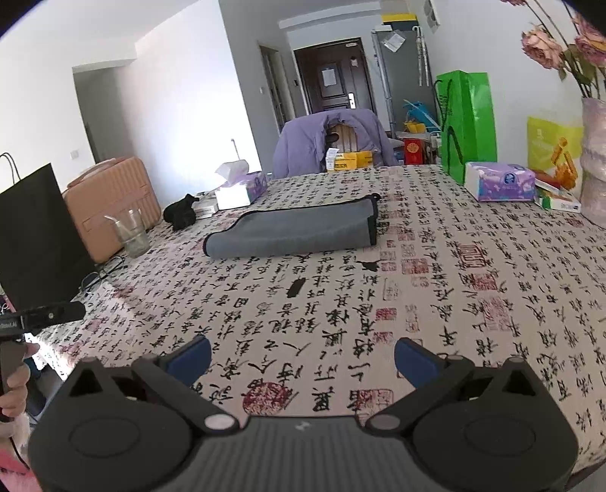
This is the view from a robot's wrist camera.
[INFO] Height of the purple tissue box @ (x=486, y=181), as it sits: 2.7in
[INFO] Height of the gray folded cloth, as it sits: 1.5in
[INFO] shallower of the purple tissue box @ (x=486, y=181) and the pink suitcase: The purple tissue box
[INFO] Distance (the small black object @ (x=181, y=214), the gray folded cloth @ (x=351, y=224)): 19.7in
